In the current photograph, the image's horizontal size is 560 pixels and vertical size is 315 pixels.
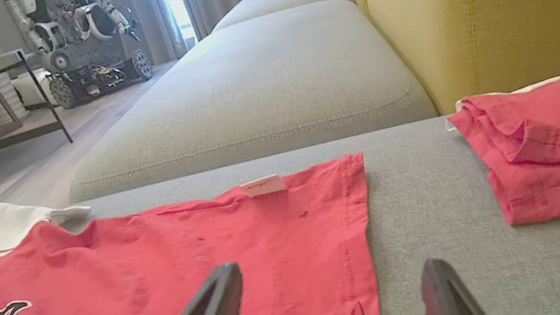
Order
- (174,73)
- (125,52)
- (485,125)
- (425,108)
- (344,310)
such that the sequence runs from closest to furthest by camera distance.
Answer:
(344,310) → (485,125) → (425,108) → (174,73) → (125,52)

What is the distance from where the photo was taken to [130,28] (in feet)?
11.169

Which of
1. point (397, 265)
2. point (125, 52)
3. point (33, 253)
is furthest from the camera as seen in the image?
point (125, 52)

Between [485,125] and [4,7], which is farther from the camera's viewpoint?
[4,7]

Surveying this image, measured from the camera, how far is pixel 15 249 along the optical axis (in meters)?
0.362

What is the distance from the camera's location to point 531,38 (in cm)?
50.2

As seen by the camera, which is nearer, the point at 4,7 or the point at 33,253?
the point at 33,253

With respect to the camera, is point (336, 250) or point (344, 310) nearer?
point (344, 310)

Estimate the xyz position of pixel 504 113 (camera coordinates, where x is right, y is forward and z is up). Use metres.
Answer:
(0.138, 0.272, 0.027)

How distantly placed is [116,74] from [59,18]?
0.606 m

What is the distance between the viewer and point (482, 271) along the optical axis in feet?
0.657

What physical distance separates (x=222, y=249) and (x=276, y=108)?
1.300 ft

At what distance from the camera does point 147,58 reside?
3.668 metres

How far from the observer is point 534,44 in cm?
50.4

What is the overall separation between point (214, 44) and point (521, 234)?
1.131 m

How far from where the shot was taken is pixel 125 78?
3.368m

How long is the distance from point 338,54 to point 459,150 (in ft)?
1.708

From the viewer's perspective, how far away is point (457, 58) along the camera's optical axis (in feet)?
1.821

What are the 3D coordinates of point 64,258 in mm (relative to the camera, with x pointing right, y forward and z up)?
(-154, 327, -72)

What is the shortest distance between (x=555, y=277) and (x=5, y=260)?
372mm

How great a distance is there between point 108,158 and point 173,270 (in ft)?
1.525

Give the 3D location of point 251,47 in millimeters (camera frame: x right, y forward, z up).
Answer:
(-59, 1046, 235)

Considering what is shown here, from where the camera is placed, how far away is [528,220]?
218mm
